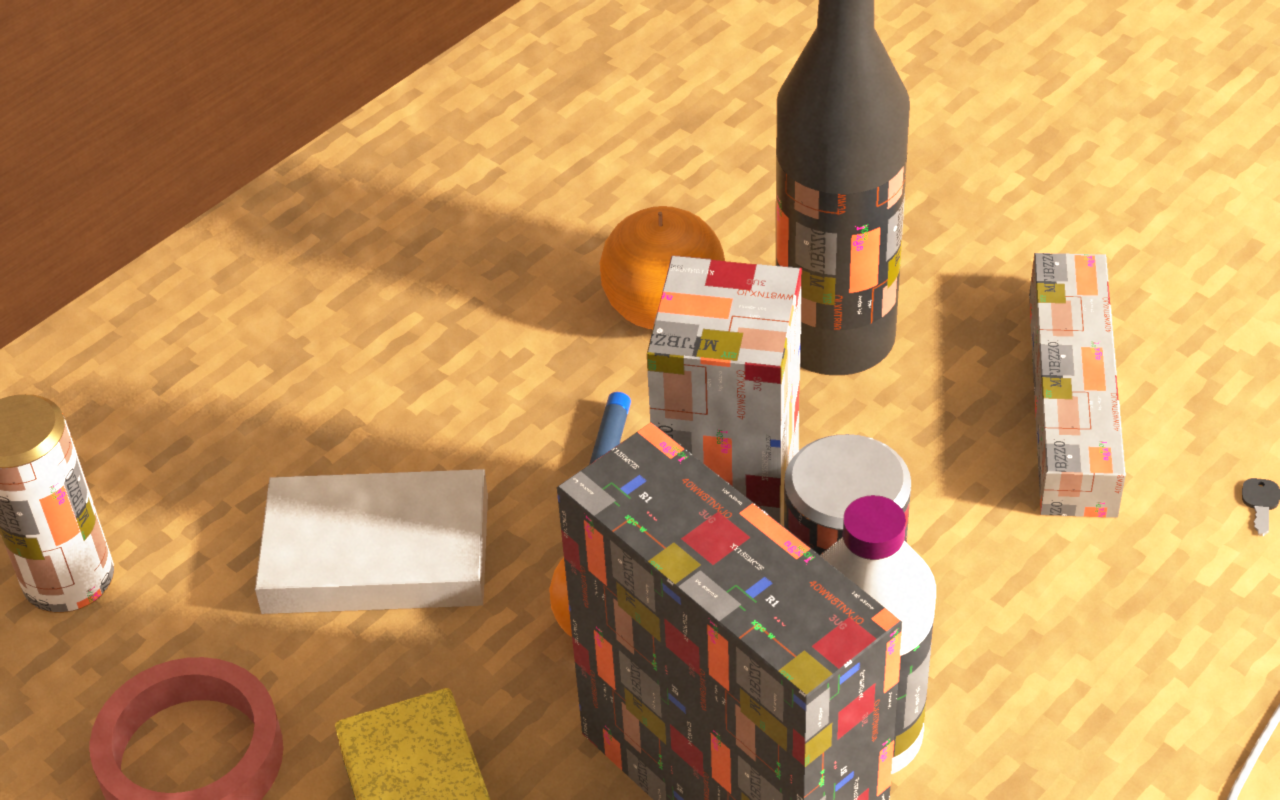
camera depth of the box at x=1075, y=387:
1.3 m
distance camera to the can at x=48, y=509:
1.2 m
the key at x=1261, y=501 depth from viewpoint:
1.3 m
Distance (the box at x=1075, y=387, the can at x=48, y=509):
0.6 m
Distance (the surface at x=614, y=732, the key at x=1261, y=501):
0.4 m
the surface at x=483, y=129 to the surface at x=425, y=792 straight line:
0.6 m
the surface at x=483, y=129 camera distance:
1.6 m
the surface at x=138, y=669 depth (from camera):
1.3 m
